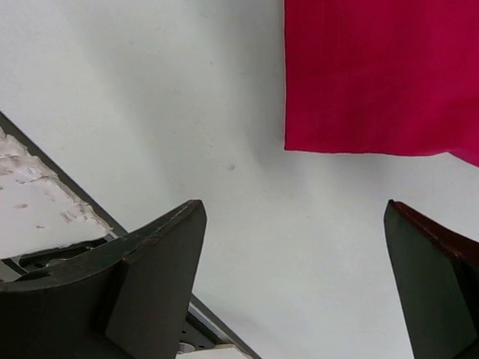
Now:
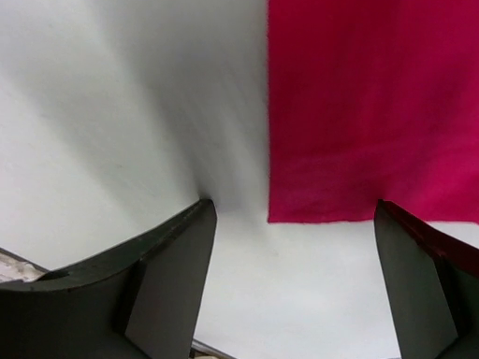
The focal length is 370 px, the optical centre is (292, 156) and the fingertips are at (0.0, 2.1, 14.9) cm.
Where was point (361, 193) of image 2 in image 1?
[358, 122]
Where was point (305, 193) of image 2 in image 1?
[313, 119]
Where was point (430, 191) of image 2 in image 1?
[412, 119]
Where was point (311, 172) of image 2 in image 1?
[316, 97]
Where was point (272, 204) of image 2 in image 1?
[288, 131]
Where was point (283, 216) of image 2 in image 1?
[297, 143]
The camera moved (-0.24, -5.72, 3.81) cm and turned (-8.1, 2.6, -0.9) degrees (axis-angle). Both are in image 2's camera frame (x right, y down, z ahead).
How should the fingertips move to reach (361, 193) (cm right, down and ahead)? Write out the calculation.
In image 1: (358, 122)
Lens distortion: small
Without the rotation = (358, 122) rotated by (8.1, -2.6, 0.9) degrees = (343, 70)
Parallax in y = 70 - 193 = -123 px
Pixels from centre = 70 - 156 = -86 px
Depth = (focal length * move down - pixels from centre * move ahead) / parallax = (370 * (-5.72) - (-86) * 3.81) / (-123) = (-2116.4 - (-327.66)) / (-123) = -1788.74 / (-123) = 14.5 cm
Right of the camera = (x - centre x) * depth / focal length = (361 - 292) * 14.5 / 370 = 2.7 cm
Down from the camera = (y - centre y) * depth / focal length = (193 - 156) * 14.5 / 370 = 1.4 cm
Offset = (right, down, depth) - fingertips = (2.7, 1.4, 14.5) - (0.0, 2.1, 14.9) = (2.7, -0.7, -0.4) cm
Between the fingers? maybe
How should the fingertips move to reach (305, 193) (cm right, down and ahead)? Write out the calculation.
In image 1: (313, 119)
Lens distortion: small
Without the rotation = (313, 119) rotated by (8.1, -2.6, 0.9) degrees = (297, 65)
Parallax in y = 65 - 193 = -128 px
Pixels from centre = 65 - 156 = -91 px
Depth = (focal length * move down - pixels from centre * move ahead) / parallax = (370 * (-5.72) - (-91) * 3.81) / (-128) = (-2116.4 - (-346.71)) / (-128) = -1769.69 / (-128) = 13.8 cm
Right of the camera = (x - centre x) * depth / focal length = (305 - 292) * 13.8 / 370 = 0.5 cm
Down from the camera = (y - centre y) * depth / focal length = (193 - 156) * 13.8 / 370 = 1.4 cm
Offset = (right, down, depth) - fingertips = (0.5, 1.4, 13.8) - (0.0, 2.1, 14.9) = (0.5, -0.7, -1.1) cm
Between the fingers? maybe
